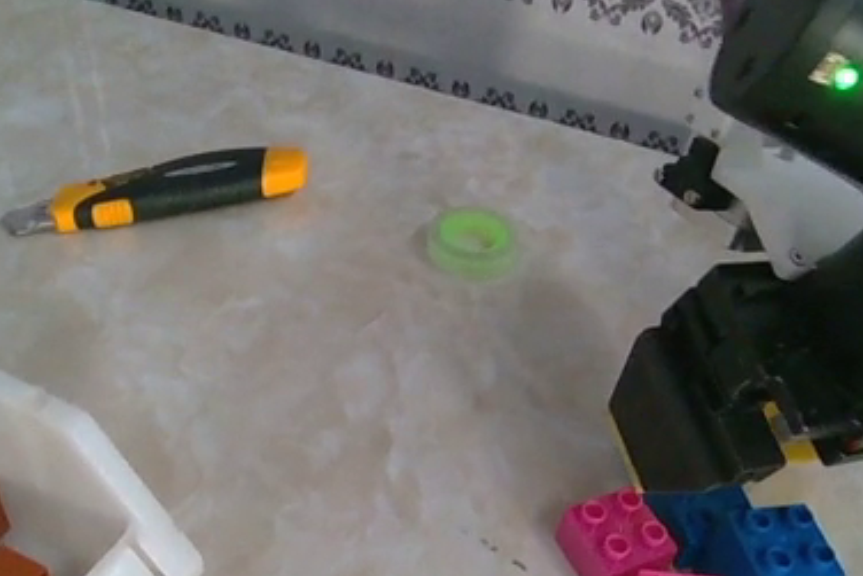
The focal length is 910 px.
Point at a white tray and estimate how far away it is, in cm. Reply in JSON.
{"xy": [106, 533], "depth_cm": 30.2}
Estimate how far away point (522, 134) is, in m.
0.556
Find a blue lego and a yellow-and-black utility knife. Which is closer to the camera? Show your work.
Blue lego: at (772, 561), depth ≈ 30.3 cm
Yellow-and-black utility knife: at (164, 189), depth ≈ 45.9 cm
Comparison: 30.3 < 45.9
Closer to the camera: blue lego
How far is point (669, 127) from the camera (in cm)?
61.6
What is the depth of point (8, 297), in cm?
42.5
